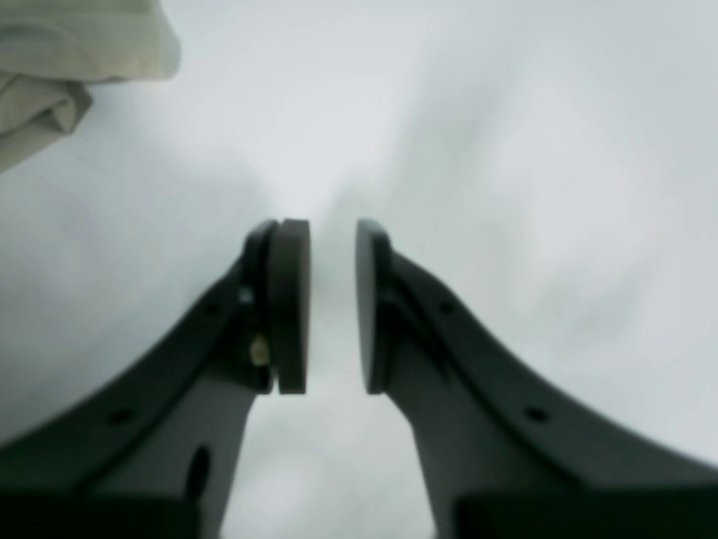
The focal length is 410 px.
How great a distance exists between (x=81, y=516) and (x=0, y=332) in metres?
0.179

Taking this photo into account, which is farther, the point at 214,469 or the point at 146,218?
the point at 146,218

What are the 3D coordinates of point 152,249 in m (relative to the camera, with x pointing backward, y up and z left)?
(-0.170, 0.008, 0.088)

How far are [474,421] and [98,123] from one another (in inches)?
7.56

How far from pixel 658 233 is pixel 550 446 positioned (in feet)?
0.578

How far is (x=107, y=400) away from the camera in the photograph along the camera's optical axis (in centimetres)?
5.8

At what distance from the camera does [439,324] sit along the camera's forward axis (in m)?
0.079

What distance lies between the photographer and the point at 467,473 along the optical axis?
0.069m

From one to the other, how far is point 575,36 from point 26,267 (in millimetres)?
264

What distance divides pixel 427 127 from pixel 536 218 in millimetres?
63

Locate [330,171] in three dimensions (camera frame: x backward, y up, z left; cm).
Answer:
(-17.9, 4.3, 1.3)

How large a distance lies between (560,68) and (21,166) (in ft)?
0.800

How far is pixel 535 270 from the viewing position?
18.3cm

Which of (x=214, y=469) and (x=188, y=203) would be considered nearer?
(x=214, y=469)

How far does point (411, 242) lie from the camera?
18.0cm

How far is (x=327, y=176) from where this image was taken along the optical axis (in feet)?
0.585

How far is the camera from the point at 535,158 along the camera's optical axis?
0.189 meters

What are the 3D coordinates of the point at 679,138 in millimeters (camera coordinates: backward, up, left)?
(-193, 59, -143)

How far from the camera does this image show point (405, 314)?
86 mm

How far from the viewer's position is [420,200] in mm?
183

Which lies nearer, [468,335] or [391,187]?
[468,335]
